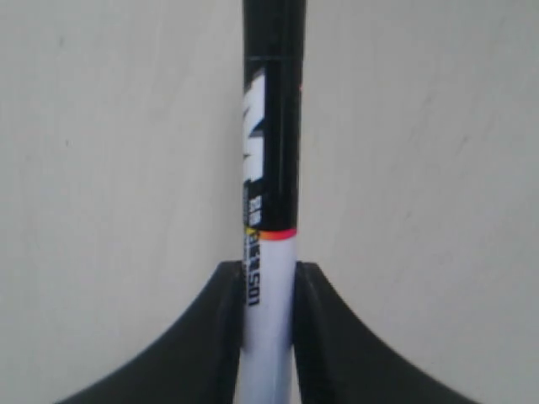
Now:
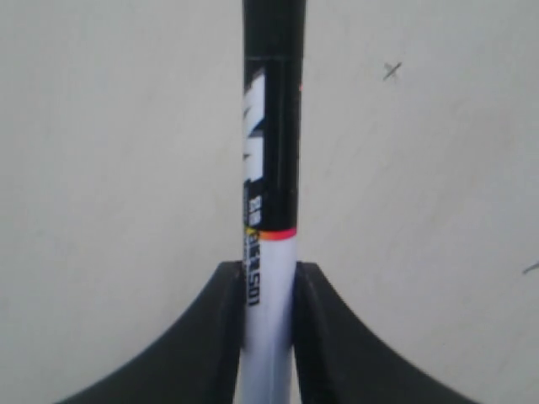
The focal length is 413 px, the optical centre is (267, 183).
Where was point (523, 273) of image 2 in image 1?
out of view
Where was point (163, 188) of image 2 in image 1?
out of view
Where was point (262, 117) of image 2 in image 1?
moved
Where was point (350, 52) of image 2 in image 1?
out of view
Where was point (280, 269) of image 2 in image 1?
moved
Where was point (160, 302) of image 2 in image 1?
[363, 59]
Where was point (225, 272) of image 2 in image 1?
on the gripper
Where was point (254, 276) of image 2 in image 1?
moved
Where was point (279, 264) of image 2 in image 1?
moved
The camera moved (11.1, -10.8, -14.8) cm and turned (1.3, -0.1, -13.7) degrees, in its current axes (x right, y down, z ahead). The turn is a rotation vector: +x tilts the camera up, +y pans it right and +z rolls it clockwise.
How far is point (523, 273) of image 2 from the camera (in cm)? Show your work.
In image 1: out of view, so can't triangulate
Estimated depth ≈ 18.5 cm
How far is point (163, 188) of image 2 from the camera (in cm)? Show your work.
In image 1: out of view, so can't triangulate
Estimated depth ≈ 24.9 cm
